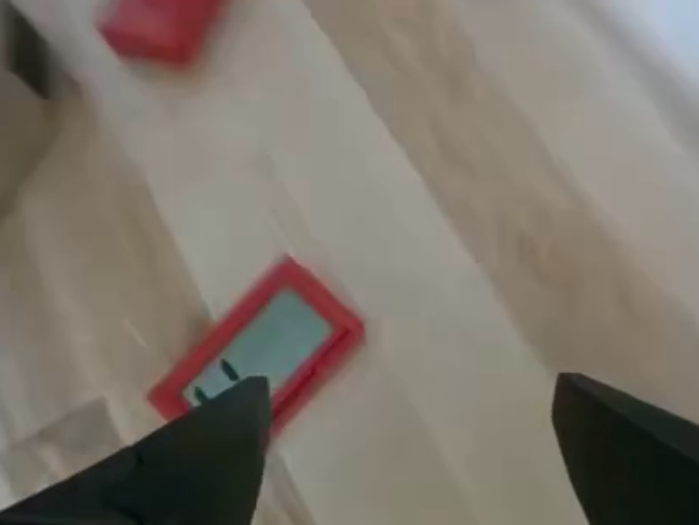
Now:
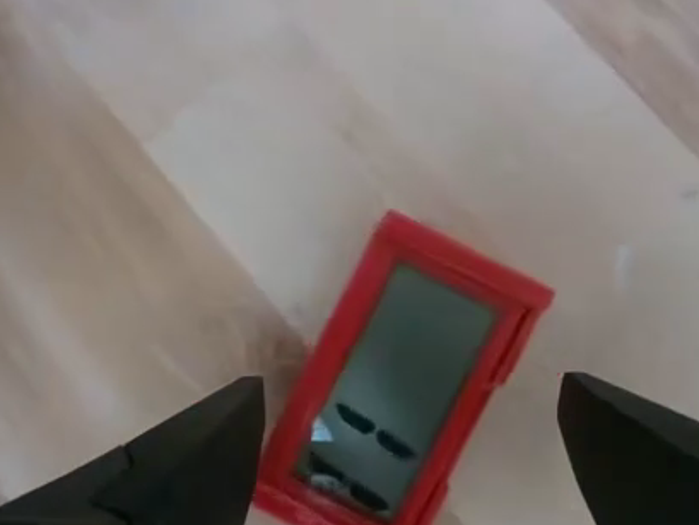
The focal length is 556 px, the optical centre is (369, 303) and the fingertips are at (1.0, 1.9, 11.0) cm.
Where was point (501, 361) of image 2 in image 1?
[326, 351]
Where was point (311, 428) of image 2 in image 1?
[201, 370]
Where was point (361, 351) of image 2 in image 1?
[244, 329]
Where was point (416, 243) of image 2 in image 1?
[294, 275]
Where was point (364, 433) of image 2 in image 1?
[231, 380]
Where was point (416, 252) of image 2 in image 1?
[294, 281]
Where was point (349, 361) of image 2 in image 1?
[236, 336]
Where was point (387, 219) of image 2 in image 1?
[282, 259]
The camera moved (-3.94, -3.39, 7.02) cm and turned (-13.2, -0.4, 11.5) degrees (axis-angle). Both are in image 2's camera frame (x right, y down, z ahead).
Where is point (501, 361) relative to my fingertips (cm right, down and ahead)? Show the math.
In image 1: (326, 351)
Lens distortion: small
With the camera's turn undone = (326, 351) rotated by (13.2, 0.4, -11.5) degrees = (327, 230)
Shift in x = 327 - 501 = -174 px
Pixels from centre = 327 - 369 = -42 px
Depth = (focal length · move right - pixels from centre · move ahead) / shift = (556 · (-3.94) - (-42) · 7.02) / (-174) = (-2190.64 - (-294.84)) / (-174) = -1895.8 / (-174) = 10.9 cm
Right of the camera = (x - centre x) · depth / focal length = (501 - 369) · 10.9 / 556 = 2.6 cm
Down from the camera = (y - centre y) · depth / focal length = (361 - 303) · 10.9 / 556 = 1.1 cm
Offset = (right, down, depth) - fingertips = (2.6, 1.1, 10.9) - (1.0, 1.9, 11.0) = (1.6, -0.8, -0.1) cm
Is that point where the fingertips would close? yes
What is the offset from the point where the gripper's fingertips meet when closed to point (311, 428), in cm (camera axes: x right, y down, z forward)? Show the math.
In image 1: (201, 370)
Lens distortion: small
With the camera's turn undone = (201, 370) rotated by (13.2, 0.4, -11.5) degrees = (210, 274)
Shift in y = 274 - 428 = -154 px
Pixels from centre = 274 - 303 = -29 px
Depth = (focal length · move down - pixels from centre · move ahead) / shift = (556 · (-3.39) - (-29) · 7.02) / (-154) = (-1884.84 - (-203.58)) / (-154) = -1681.26 / (-154) = 10.9 cm
Right of the camera = (x - centre x) · depth / focal length = (311 - 369) · 10.9 / 556 = -1.1 cm
Down from the camera = (y - centre y) · depth / focal length = (428 - 303) · 10.9 / 556 = 2.5 cm
Offset = (right, down, depth) - fingertips = (-1.1, 2.5, 10.9) - (1.0, 1.9, 11.0) = (-2.1, 0.6, -0.1) cm
Is that point where the fingertips would close? maybe
